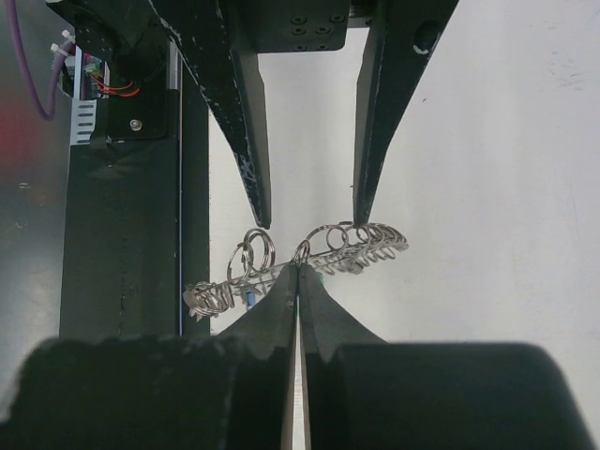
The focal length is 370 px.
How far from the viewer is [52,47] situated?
1.472ft

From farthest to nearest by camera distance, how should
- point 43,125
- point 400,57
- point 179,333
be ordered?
point 43,125
point 179,333
point 400,57

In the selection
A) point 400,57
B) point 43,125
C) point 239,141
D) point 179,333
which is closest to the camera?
point 400,57

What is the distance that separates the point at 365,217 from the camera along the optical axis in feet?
0.516

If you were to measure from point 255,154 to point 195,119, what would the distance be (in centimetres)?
34.9

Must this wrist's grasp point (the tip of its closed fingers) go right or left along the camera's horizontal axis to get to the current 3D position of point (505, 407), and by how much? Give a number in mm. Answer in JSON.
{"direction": "right", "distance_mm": 18}

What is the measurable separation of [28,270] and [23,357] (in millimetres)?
95

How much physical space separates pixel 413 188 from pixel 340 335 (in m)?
0.388

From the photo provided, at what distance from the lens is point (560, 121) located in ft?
1.501

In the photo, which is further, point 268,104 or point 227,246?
point 268,104

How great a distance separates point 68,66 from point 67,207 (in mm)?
184

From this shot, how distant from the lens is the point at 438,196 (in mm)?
439

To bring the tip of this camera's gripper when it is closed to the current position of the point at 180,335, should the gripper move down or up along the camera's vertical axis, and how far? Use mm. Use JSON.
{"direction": "down", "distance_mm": 100}

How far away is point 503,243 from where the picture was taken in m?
0.433

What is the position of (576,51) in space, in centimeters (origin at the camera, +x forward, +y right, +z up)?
(47.3, 35.8, 23.3)

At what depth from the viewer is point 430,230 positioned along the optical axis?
0.432 m

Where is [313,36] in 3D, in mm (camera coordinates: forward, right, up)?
(151, 5, 81)

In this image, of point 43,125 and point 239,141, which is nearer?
point 239,141

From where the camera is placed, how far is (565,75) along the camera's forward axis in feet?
1.532

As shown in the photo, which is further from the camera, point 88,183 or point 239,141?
point 88,183

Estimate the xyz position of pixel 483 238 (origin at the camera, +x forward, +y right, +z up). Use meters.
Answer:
(0.433, 0.217, -0.010)

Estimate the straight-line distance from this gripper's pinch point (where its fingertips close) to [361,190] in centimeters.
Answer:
4.2

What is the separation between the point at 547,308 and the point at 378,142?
0.413 metres

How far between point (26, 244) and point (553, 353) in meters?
0.619

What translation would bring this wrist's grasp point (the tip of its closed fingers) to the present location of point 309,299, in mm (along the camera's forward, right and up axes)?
(-46, 4, -2)

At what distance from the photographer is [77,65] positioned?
17.79 inches

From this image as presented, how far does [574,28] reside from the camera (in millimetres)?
478
